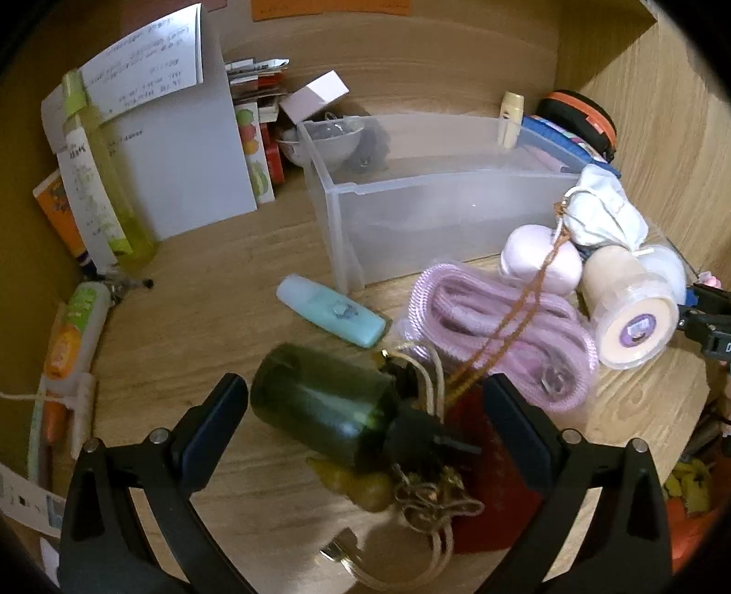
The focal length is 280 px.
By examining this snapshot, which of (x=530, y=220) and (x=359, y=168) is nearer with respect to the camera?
(x=530, y=220)

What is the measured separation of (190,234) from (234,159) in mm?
90

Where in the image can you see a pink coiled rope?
(503, 338)

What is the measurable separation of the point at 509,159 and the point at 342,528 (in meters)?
0.391

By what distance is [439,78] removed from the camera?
32.0 cm

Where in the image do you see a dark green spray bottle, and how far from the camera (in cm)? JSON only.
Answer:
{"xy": [328, 407], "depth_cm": 9.5}

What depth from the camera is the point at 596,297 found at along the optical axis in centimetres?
13.9

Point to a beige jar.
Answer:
(628, 315)

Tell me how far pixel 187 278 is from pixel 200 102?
0.155 meters

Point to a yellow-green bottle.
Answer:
[102,191]

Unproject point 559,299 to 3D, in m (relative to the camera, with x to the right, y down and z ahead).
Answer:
(0.117, 0.001, 0.143)

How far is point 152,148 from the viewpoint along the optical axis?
0.591ft

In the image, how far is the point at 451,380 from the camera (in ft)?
0.396

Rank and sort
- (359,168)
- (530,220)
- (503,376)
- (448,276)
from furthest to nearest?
(359,168) → (530,220) → (448,276) → (503,376)

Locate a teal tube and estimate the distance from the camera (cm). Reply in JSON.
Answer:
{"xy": [332, 315], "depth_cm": 15.9}

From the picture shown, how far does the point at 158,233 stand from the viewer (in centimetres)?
23.9

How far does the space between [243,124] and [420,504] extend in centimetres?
30.7

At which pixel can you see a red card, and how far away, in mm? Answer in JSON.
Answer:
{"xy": [494, 486], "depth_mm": 87}

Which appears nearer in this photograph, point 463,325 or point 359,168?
point 463,325

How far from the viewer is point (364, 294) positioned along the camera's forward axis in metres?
0.185

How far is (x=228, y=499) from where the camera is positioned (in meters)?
0.099

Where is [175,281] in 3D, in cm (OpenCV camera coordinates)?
(-16.2, -1.3, 20.2)

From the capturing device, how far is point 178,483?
1.93 inches
